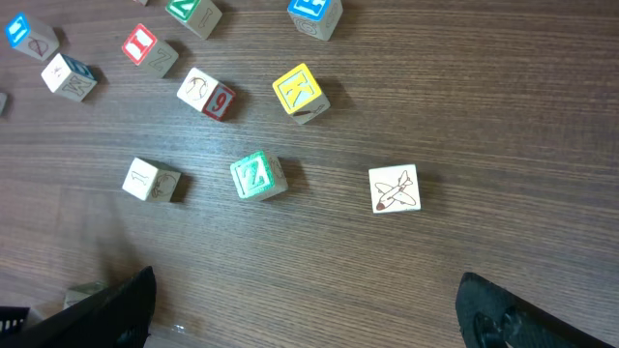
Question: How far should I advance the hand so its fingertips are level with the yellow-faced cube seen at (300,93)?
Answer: 6 inches

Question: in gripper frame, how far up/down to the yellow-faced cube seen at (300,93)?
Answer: up 1 inch

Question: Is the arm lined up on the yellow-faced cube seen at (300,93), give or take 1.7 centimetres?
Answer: no

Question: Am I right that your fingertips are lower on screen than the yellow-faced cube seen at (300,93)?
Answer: yes

